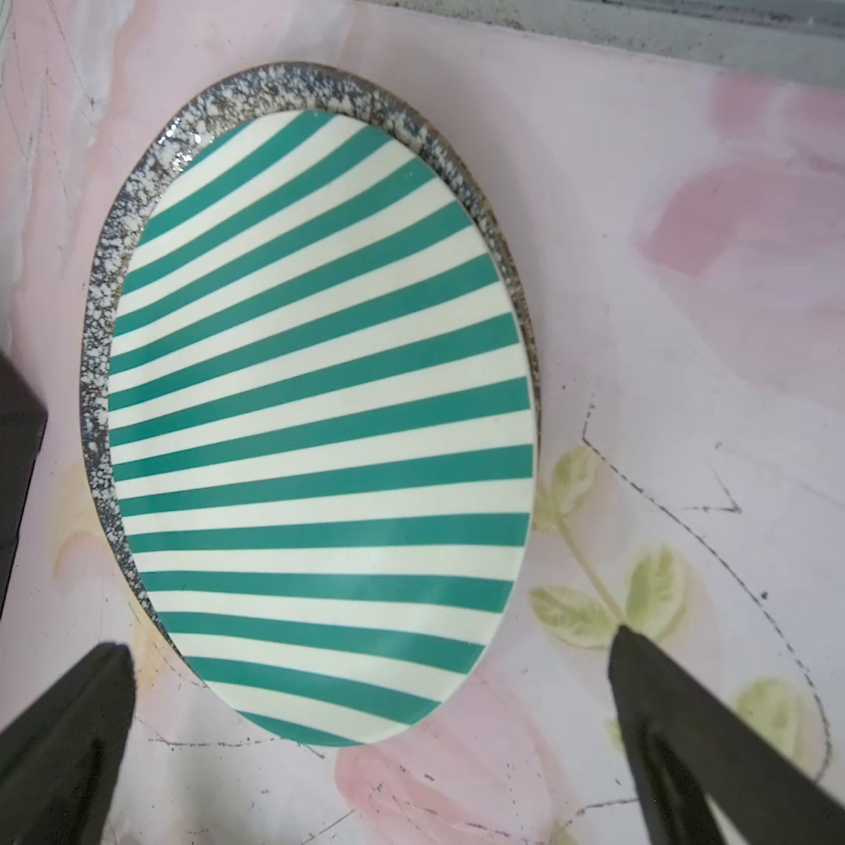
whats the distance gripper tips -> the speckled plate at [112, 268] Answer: 0.273 m
